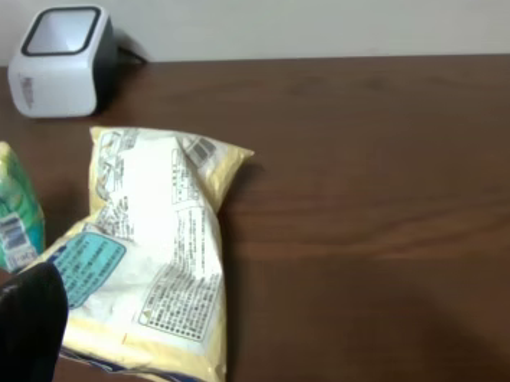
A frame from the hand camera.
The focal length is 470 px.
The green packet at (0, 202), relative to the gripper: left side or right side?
left
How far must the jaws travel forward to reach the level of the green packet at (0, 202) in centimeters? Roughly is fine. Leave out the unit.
17
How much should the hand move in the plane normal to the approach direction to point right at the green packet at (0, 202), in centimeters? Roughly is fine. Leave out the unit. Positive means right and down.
-18, 9
